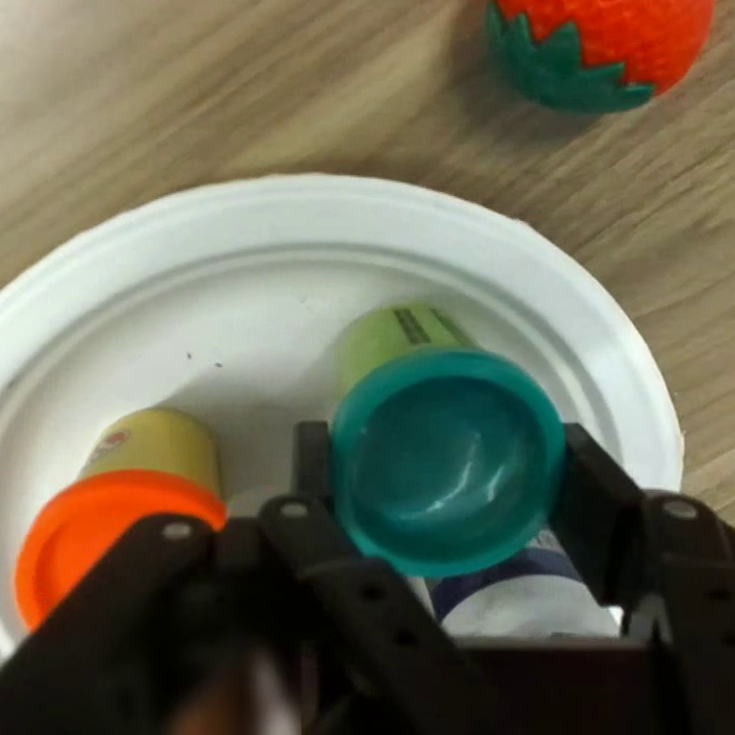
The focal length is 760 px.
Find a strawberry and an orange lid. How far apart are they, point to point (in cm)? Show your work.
Strawberry: pixel (596, 43), depth ≈ 14.5 cm
Orange lid: pixel (96, 509), depth ≈ 16.2 cm
Offset in the image plane ≈ 13.5 cm
Depth offset = 16.2 - 14.5 = 1.7 cm
Distance = sqrt(offset in the image plane^2 + depth offset^2) = sqrt(13.5^2 + 1.7^2) = 13.6 cm
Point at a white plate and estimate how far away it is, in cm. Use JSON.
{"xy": [185, 311], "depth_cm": 19.8}
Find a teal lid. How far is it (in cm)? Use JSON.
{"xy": [444, 425], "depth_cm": 16.2}
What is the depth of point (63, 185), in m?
0.185
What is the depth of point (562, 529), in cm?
15.7
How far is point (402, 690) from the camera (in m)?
0.078
